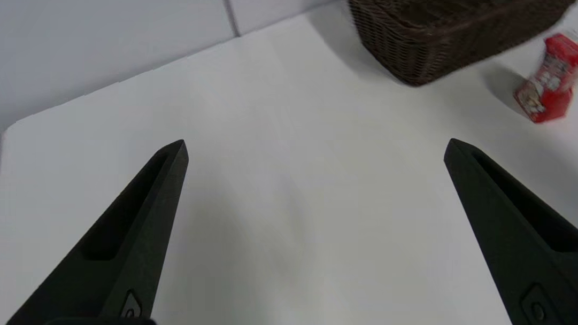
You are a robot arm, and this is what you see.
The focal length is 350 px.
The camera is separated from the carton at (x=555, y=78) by 13.5 inches.
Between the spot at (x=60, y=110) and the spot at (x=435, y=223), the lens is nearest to the spot at (x=435, y=223).
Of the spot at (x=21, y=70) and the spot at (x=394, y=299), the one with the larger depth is the spot at (x=21, y=70).
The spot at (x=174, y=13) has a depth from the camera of 19.8 inches.
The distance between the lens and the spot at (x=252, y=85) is 19.4 inches.
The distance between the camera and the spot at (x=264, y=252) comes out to 13.5 inches.
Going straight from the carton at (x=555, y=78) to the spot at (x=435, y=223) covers 7.6 inches.
